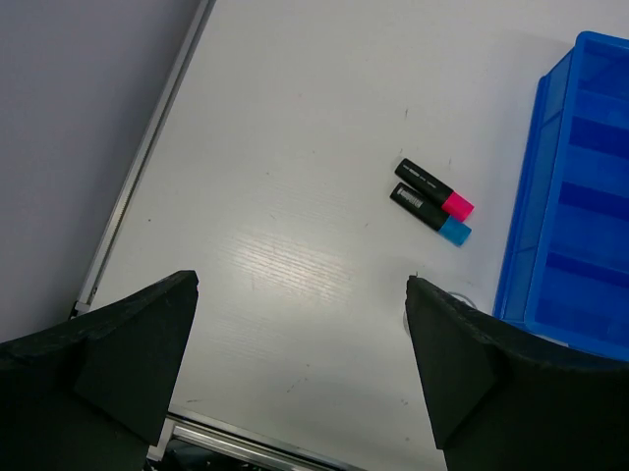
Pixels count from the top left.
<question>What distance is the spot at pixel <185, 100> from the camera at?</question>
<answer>Looking through the camera, the spot at pixel <185, 100> is about 50.7 cm away.</answer>
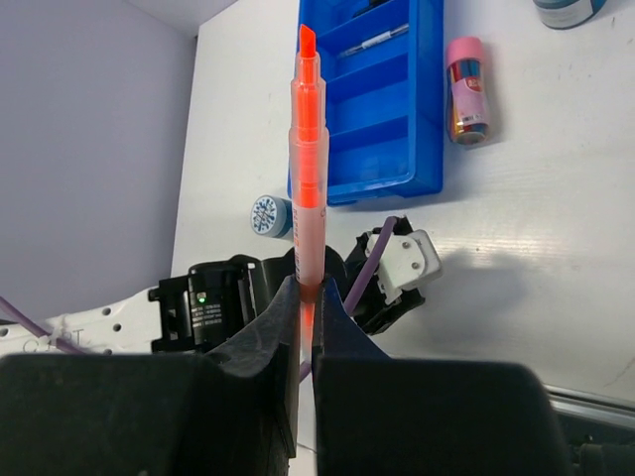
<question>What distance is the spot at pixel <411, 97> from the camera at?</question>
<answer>Looking through the camera, the spot at pixel <411, 97> is about 43.7 cm away.</answer>
